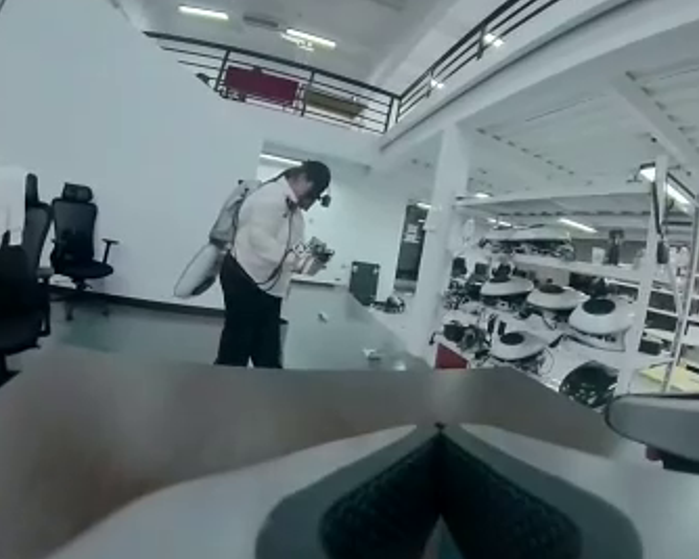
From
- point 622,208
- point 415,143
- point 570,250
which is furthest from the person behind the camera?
point 415,143

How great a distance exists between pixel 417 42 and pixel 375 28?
1.705 m

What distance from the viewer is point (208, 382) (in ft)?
2.007

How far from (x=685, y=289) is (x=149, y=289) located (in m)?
4.507

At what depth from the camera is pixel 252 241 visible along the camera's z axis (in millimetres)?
1659

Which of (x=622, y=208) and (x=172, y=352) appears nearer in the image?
(x=622, y=208)

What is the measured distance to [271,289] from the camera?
173.7cm

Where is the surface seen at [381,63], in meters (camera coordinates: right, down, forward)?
(0.531, -5.162, 6.750)

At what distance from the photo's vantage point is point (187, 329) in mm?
2995

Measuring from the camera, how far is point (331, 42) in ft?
21.594

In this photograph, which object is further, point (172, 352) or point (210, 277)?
point (172, 352)

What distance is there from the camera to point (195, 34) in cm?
643.3

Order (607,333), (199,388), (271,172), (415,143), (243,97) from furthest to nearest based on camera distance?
(271,172) > (243,97) > (415,143) > (607,333) > (199,388)

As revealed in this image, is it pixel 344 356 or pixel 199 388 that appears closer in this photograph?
pixel 199 388

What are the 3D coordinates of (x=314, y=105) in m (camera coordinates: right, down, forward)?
(-0.675, -2.845, 4.975)

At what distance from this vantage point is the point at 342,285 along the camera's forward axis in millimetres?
6251

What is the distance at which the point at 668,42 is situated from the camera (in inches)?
32.36

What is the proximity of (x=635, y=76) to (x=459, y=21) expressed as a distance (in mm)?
3954

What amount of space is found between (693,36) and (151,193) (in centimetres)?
440.9

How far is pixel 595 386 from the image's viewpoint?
1.212 meters

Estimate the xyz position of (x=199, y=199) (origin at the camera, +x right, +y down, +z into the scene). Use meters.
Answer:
(-1.609, -0.822, 3.344)

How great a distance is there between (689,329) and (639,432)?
6.561 meters

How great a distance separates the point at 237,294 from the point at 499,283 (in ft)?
5.630
